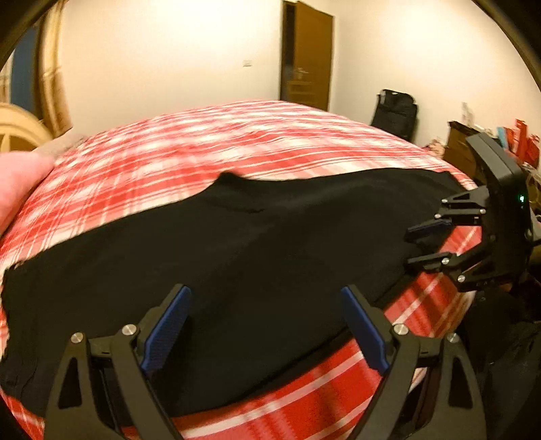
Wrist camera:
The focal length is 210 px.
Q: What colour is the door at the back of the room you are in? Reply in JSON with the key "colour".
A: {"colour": "brown"}
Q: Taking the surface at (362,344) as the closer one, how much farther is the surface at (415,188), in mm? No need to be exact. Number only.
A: 225
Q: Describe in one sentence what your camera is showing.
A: A black piece of fabric is spread across a bed with a red and white plaid cover, with gripper fingers in the foreground, another black gripper at the right, and a partly open door in the background.
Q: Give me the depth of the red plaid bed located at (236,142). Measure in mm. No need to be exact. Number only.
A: 486
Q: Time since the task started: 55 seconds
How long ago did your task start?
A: Your task started 55 seconds ago.
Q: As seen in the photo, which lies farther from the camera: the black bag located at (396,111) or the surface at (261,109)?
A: black bag located at (396,111)
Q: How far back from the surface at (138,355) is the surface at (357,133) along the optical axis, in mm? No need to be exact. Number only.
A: 586
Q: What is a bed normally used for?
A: A bed is normally used for sleeping or resting.
